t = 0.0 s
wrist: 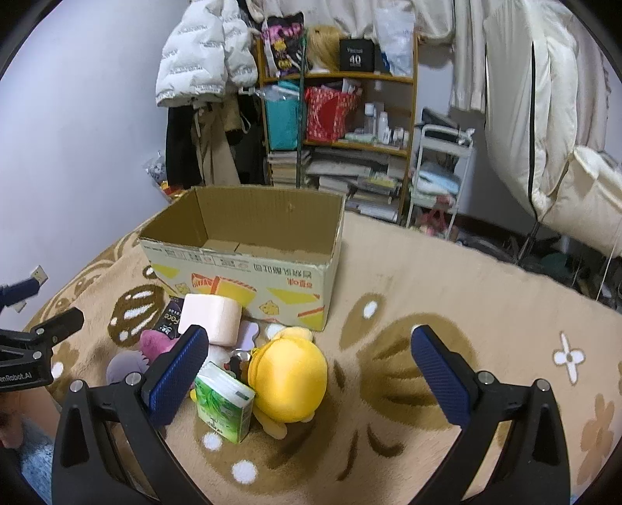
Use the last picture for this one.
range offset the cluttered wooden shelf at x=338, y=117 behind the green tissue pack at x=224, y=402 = 28.8 in
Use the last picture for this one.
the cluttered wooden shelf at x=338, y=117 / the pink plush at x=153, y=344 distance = 39.9 in
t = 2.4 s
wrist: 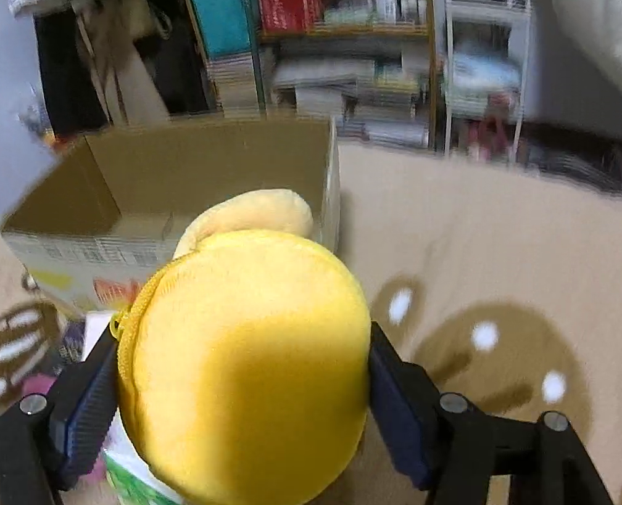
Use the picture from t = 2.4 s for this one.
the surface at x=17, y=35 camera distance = 32.9 in
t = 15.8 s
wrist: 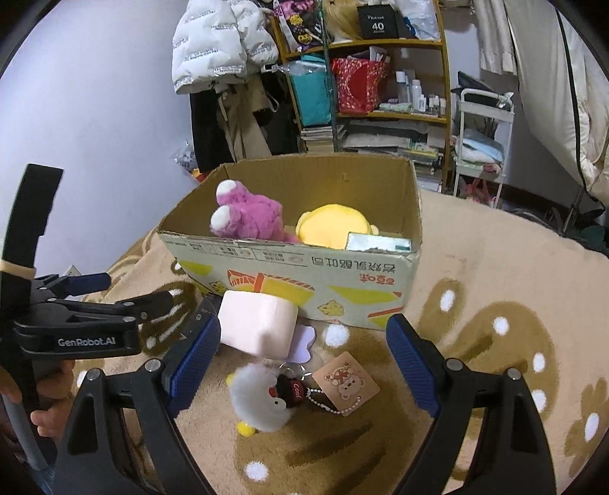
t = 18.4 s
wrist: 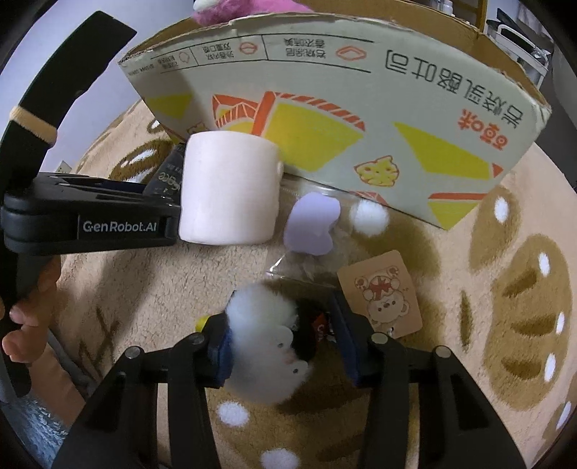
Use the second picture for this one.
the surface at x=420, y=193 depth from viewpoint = 15.2 in
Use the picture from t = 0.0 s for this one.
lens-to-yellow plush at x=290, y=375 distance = 7.7 in
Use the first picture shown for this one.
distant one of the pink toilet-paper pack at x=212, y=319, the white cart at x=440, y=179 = The white cart
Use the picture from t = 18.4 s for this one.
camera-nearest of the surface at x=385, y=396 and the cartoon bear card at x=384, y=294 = The surface at x=385, y=396
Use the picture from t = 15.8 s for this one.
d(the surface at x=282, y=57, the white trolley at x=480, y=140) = 34.4 in
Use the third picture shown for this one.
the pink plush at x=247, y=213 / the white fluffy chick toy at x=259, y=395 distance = 5.7 in
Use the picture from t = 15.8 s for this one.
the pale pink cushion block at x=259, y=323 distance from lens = 6.9 in
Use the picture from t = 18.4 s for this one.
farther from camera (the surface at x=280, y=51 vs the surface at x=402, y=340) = The surface at x=402, y=340
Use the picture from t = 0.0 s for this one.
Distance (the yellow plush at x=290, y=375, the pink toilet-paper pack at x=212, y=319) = 3.9 in
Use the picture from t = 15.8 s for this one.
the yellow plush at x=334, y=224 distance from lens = 9.9 in
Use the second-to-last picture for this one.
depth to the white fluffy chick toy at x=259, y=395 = 6.1 in
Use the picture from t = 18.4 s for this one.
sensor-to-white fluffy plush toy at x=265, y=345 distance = 3.4 in
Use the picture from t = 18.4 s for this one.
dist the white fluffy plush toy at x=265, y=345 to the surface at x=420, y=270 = 3.9 in
